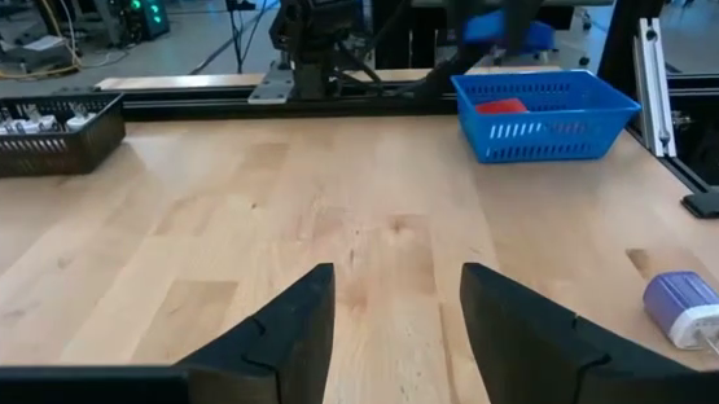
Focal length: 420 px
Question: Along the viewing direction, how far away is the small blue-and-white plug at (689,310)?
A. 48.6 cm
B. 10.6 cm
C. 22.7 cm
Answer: C.

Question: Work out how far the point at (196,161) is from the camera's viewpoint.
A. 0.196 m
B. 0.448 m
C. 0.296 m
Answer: B.

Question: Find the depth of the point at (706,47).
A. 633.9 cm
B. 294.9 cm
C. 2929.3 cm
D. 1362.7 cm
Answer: B.

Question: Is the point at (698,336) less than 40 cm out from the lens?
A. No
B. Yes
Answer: B.

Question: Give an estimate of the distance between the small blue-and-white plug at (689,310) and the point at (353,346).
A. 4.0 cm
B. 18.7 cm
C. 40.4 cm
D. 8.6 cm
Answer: B.

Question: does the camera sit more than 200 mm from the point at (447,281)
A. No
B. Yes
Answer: B.

